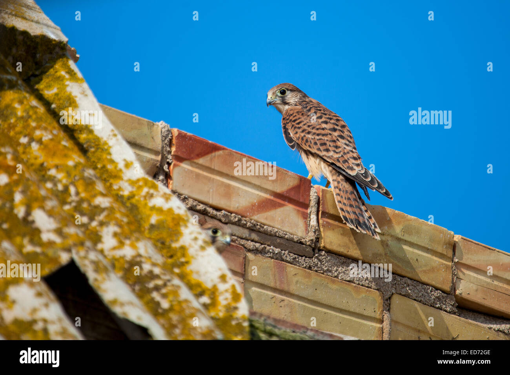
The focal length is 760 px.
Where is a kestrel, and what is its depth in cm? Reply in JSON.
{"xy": [327, 153], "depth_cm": 123.9}
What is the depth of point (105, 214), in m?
0.59
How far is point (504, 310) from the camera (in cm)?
99.6
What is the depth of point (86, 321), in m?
0.57
